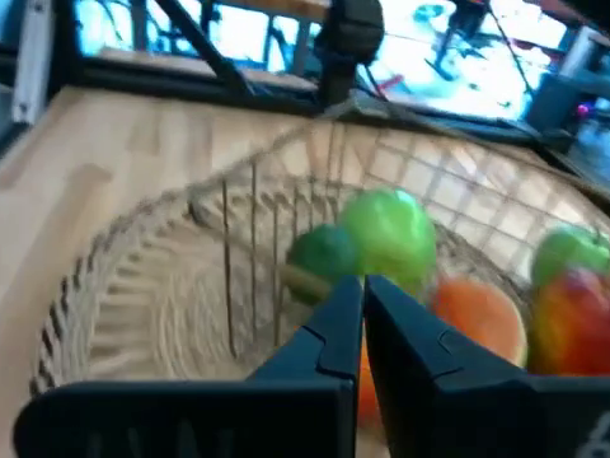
1. What distance is the spot at pixel (252, 328) from the camera at?
29.5 centimeters
2. What's the range from the camera to the spot at pixel (31, 284)?
29.9 centimeters
3. what depth is the spot at pixel (36, 280) at
30.2 centimeters
4. Find the distance between the spot at pixel (203, 227) and the camera.
37.6 centimeters
5. i need the depth for the spot at pixel (193, 177)
44.4 centimeters
